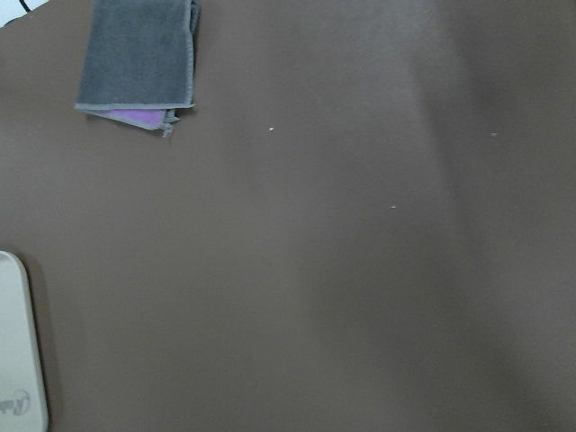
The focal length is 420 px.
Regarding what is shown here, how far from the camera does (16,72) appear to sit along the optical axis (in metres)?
0.476

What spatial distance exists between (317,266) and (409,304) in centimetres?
8.1

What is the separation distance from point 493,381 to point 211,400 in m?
0.245

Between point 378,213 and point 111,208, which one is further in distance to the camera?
point 111,208

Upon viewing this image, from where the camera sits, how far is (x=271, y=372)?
37.1 centimetres

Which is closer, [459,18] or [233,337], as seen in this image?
[459,18]

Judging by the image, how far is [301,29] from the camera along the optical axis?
36.8cm

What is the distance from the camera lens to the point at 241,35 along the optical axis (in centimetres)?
38.6

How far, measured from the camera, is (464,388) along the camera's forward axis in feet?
1.049

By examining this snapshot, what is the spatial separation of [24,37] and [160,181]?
0.825 feet

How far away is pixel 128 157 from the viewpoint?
1.393ft

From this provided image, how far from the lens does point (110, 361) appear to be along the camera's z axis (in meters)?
0.427

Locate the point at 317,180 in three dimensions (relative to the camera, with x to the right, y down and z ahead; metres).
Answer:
(0.024, -0.030, 0.361)

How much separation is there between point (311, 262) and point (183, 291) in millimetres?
132

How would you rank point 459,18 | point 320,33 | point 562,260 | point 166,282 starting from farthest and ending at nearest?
point 166,282 → point 320,33 → point 459,18 → point 562,260

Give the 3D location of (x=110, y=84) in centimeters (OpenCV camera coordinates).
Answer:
(-18.0, -13.1, 41.9)

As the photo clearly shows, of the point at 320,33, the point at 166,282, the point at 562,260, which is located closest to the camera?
the point at 562,260

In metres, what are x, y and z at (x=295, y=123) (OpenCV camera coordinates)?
(0.006, -0.080, 0.368)

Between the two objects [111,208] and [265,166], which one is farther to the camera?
[111,208]

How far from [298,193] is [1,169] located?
1.190 feet

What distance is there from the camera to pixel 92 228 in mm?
437

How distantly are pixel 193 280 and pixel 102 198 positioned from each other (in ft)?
0.443

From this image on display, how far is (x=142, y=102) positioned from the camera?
1.342 feet
